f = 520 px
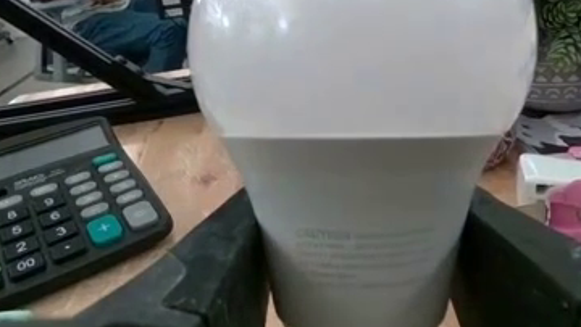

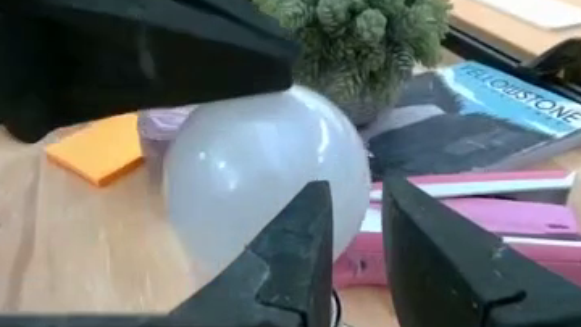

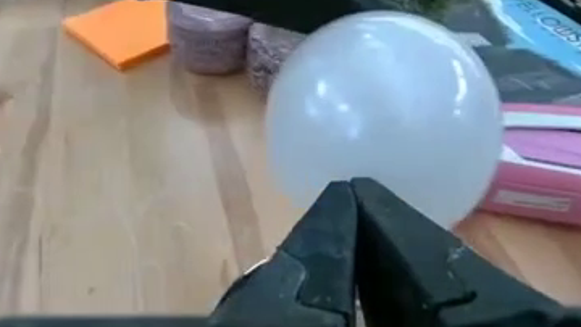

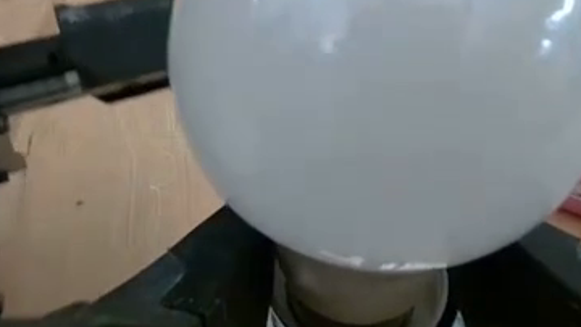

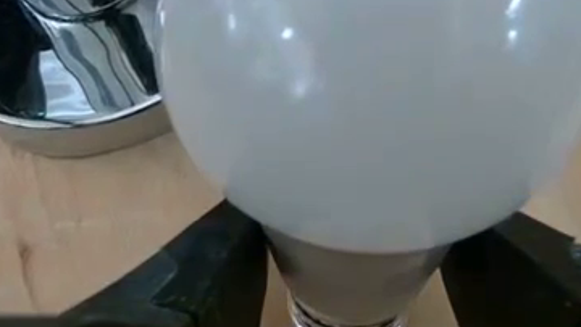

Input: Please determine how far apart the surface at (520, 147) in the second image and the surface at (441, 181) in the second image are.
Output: around 99 millimetres
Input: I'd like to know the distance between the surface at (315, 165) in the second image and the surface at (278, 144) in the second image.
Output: around 11 millimetres
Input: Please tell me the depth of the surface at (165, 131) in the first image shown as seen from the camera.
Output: around 496 millimetres
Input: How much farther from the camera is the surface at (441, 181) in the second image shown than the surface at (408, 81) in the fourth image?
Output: 255 millimetres
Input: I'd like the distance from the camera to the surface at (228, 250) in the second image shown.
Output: around 136 millimetres
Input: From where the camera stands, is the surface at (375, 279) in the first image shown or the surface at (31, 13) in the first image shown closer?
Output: the surface at (375, 279) in the first image shown
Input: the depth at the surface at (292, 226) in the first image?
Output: around 82 millimetres
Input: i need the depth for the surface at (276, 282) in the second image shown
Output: around 66 millimetres
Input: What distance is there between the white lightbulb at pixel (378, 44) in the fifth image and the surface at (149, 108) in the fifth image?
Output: around 87 millimetres
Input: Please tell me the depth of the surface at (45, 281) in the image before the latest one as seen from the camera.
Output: around 180 millimetres
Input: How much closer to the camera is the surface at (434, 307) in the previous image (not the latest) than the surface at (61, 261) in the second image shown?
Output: 228 millimetres
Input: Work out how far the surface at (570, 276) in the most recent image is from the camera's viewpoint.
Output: around 66 millimetres
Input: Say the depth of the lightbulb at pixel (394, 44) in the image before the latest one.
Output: around 55 millimetres
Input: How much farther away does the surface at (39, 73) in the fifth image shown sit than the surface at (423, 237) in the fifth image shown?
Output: around 68 millimetres
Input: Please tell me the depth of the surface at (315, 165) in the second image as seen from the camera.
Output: around 134 millimetres
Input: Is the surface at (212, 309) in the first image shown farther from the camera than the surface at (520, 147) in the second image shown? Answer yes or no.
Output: no
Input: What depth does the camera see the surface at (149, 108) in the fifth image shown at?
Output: around 130 millimetres
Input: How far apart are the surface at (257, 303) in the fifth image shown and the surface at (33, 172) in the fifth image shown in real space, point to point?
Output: around 81 millimetres
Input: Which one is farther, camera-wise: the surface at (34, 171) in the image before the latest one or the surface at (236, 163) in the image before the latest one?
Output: the surface at (34, 171) in the image before the latest one
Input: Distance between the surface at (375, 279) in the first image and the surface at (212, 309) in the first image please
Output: around 30 millimetres
